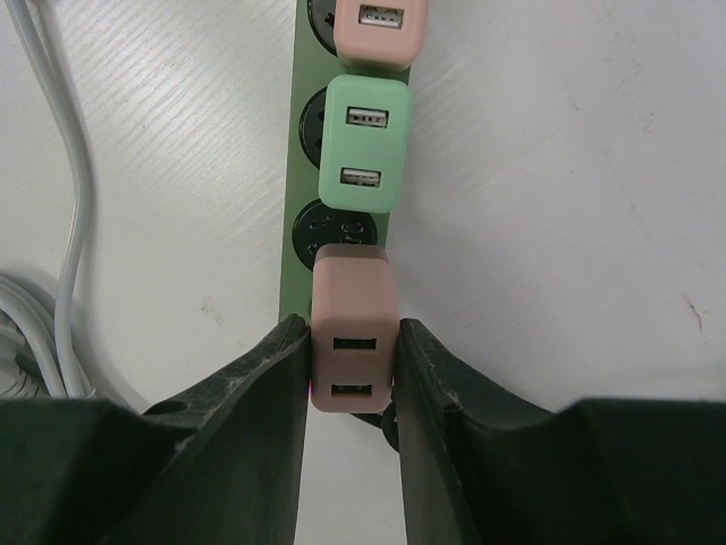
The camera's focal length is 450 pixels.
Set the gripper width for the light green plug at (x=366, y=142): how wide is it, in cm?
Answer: It's about 2.5 centimetres across.
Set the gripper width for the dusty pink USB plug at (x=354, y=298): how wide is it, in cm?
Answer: It's about 2.5 centimetres across.
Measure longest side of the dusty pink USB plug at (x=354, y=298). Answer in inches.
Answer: My estimate is 2.1 inches.
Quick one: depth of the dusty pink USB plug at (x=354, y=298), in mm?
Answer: 129 millimetres from the camera.
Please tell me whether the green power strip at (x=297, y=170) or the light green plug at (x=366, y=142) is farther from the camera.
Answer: The green power strip is further away.
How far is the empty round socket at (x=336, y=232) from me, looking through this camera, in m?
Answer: Its depth is about 0.189 metres.
